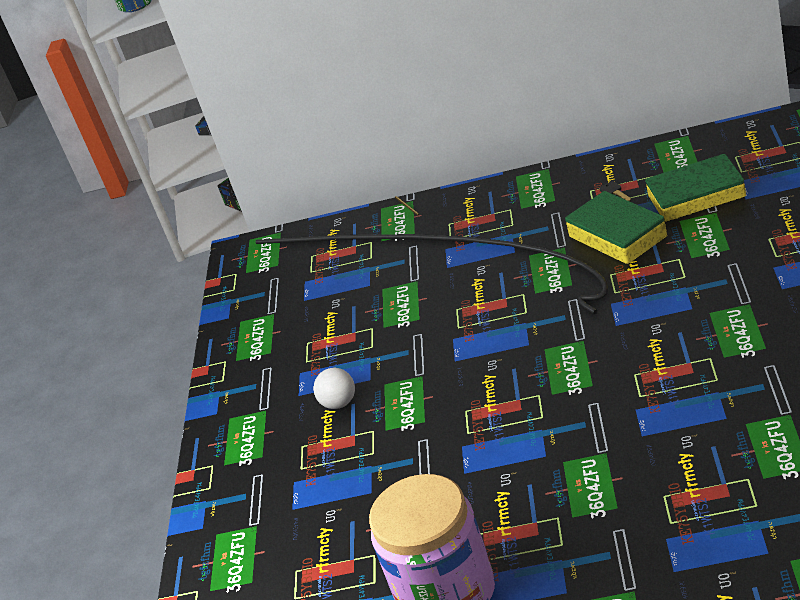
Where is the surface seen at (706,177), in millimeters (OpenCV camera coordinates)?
(343, -137, 1615)

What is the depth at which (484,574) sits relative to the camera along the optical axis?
122.1 cm

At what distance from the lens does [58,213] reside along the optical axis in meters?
3.410

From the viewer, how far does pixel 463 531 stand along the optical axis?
1187 millimetres

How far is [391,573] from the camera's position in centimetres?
120.0

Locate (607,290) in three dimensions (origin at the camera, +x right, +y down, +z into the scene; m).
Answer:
(0.221, -0.010, 1.536)

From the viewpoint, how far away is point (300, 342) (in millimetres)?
1611

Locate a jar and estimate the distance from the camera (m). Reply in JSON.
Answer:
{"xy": [430, 541], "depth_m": 1.167}

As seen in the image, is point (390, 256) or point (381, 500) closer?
point (381, 500)

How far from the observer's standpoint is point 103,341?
9.606ft

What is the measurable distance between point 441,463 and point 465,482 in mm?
40

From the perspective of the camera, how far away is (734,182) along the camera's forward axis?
62.76 inches

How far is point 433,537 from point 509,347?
37.9 cm

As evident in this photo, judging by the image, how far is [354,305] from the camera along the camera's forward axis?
1641 millimetres

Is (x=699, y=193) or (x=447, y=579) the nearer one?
(x=447, y=579)

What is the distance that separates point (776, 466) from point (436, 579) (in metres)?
0.327

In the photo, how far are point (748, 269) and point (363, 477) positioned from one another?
1.508ft

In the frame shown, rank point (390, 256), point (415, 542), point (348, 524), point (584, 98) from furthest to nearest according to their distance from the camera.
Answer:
point (584, 98) > point (390, 256) > point (348, 524) > point (415, 542)
